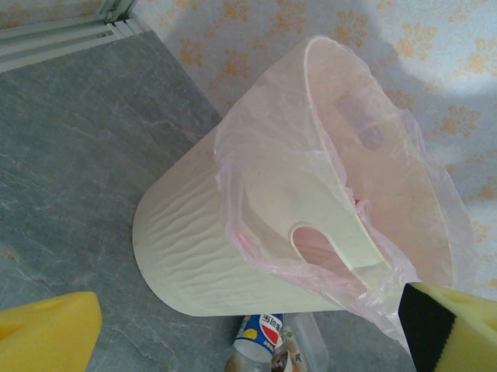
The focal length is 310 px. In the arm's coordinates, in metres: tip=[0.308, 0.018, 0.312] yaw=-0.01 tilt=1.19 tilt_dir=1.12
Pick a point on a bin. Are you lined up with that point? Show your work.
Bin: at (203, 248)
Spot straight below the gripper: (11, 346)
Gap right in the picture ≈ 0.093 m
Gap up in the picture ≈ 0.078 m
Picture right, in the arm's axes = (cos(yaw), sin(yaw)) = (cos(-0.01), sin(-0.01)) = (1.000, -0.010)
Picture up, in the arm's axes = (-sin(yaw), cos(yaw)) = (0.010, 1.000)
Move = gap right × picture right + gap up × picture up = 0.093 × (1.000, -0.010) + 0.078 × (0.010, 1.000) = (0.094, 0.077) m
New position = tip + move = (0.308, 0.018) + (0.094, 0.077) = (0.402, 0.095) m
Length of the move = √(0.094² + 0.077²) = 0.122 m
Lined up (within 0.02 m)? 0.122 ≥ 0.02, so no
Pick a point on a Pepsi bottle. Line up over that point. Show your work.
Pepsi bottle: at (260, 334)
Spot straight below the gripper: (11, 346)
Gap right in the picture ≈ 0.270 m
Gap up in the picture ≈ 0.024 m
Picture right, in the arm's axes = (cos(yaw), sin(yaw)) = (cos(-0.01), sin(-0.01)) = (1.000, -0.010)
Picture up, in the arm's axes = (-sin(yaw), cos(yaw)) = (0.010, 1.000)
Move = gap right × picture right + gap up × picture up = 0.270 × (1.000, -0.010) + 0.024 × (0.010, 1.000) = (0.270, 0.021) m
New position = tip + move = (0.308, 0.018) + (0.270, 0.021) = (0.578, 0.039) m
Length of the move = √(0.270² + 0.021²) = 0.271 m
Lined up before the move (within 0.02 m)? 0.271 ≥ 0.02, so no
